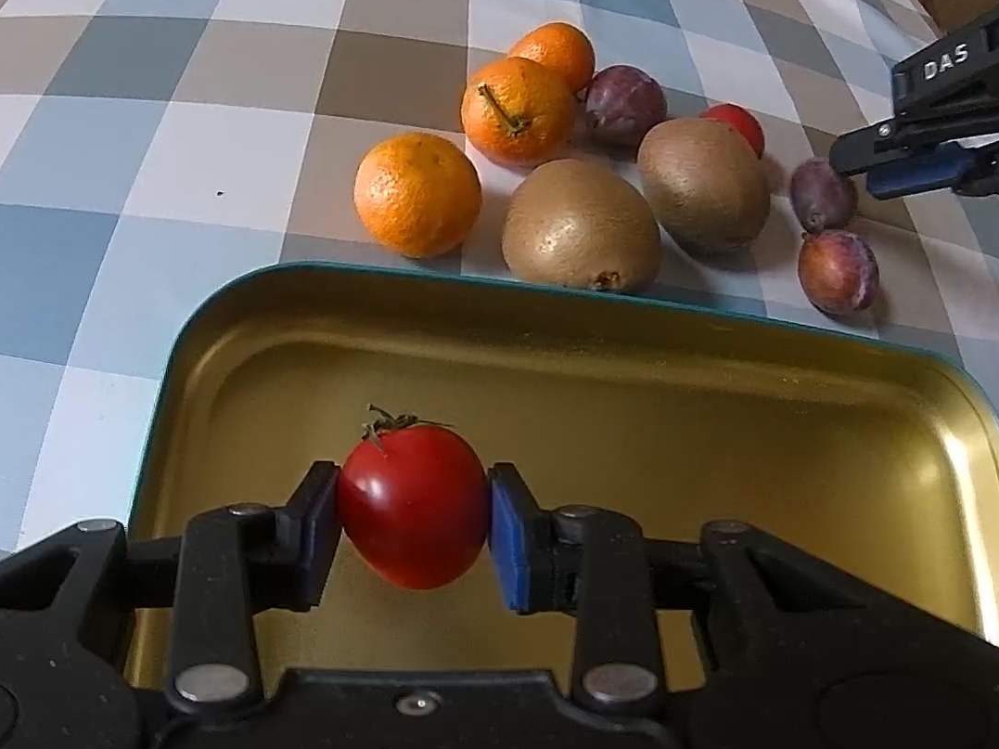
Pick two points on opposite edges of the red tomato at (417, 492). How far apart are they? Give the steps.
Real size ~ 3.6 cm
Endpoints: (390, 583), (439, 423)
Size in pixels = sqrt((439 - 390)**2 + (583 - 423)**2) = 167 px
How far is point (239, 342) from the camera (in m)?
0.206
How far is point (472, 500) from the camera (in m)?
0.137
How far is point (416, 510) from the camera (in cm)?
13.3
